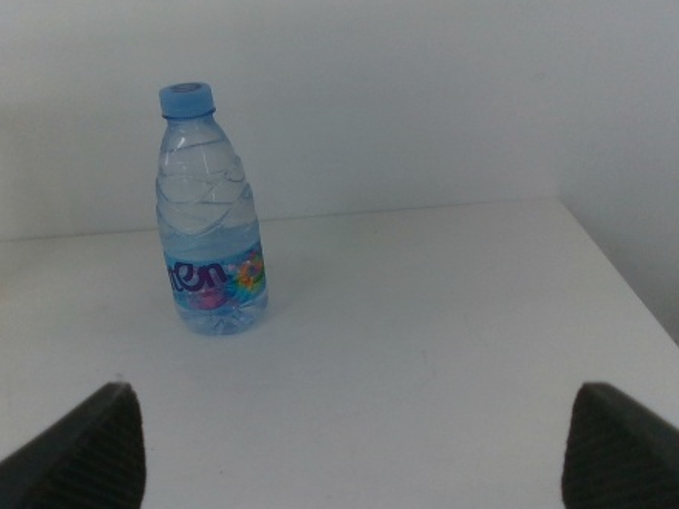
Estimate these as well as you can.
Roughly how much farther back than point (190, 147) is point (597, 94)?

About 0.182 m.

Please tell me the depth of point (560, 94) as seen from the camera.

About 0.611 m.

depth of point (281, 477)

About 0.360 m.

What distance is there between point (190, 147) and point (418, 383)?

About 0.202 m.

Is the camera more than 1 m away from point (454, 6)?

No.

